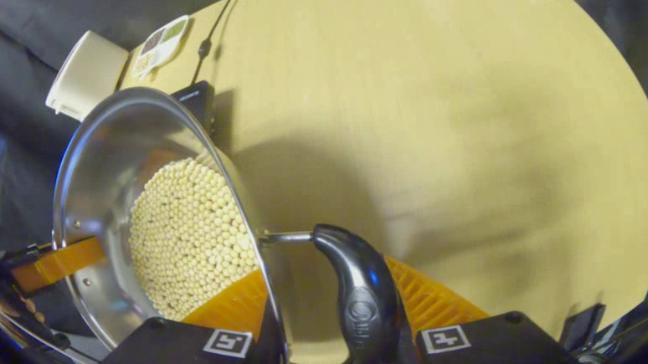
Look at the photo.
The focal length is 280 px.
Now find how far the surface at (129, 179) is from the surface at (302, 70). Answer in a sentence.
The direct distance between the surface at (302, 70) and the surface at (129, 179) works out to 26.3 centimeters.
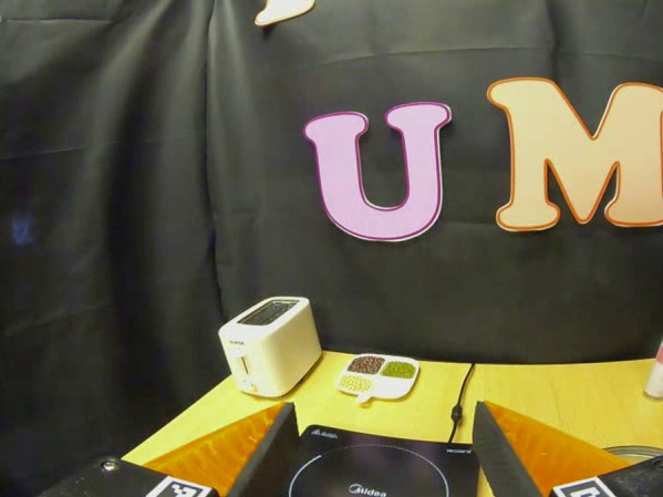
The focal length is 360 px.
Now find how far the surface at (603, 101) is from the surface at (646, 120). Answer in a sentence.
The direct distance between the surface at (646, 120) and the surface at (603, 101) works out to 9.3 centimeters.
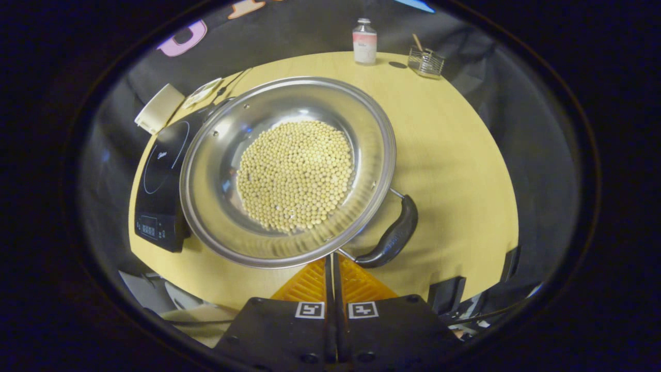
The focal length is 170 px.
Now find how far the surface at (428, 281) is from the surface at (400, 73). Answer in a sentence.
The direct distance between the surface at (400, 73) and the surface at (428, 281) works out to 52.1 centimeters.
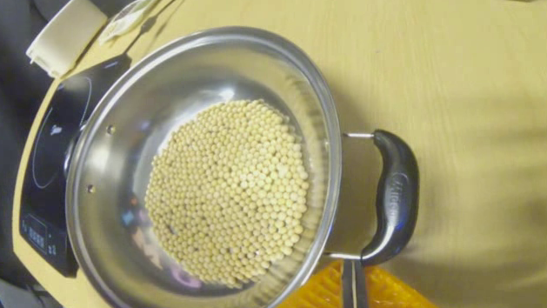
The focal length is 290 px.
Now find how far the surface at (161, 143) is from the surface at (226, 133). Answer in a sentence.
The direct distance between the surface at (226, 133) and the surface at (161, 143) works out to 8.9 centimeters.
